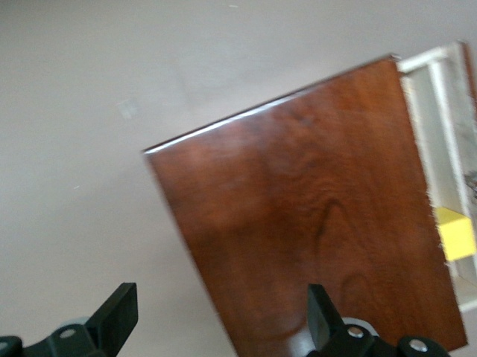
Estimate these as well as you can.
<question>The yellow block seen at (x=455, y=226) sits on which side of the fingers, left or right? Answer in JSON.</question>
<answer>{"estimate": "right"}</answer>
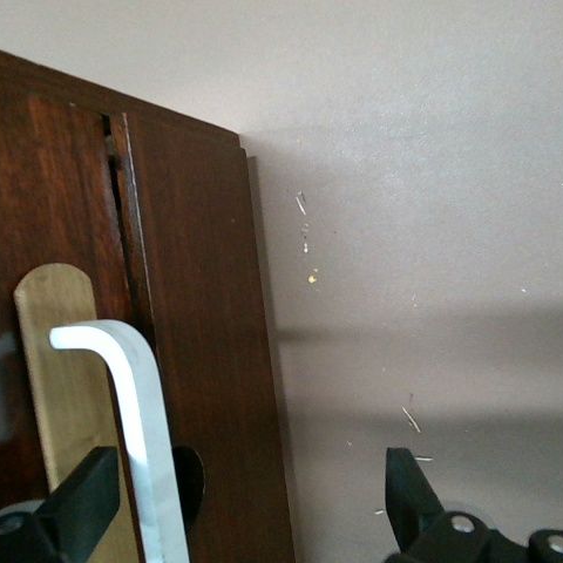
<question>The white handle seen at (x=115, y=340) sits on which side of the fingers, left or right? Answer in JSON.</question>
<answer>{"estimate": "left"}</answer>
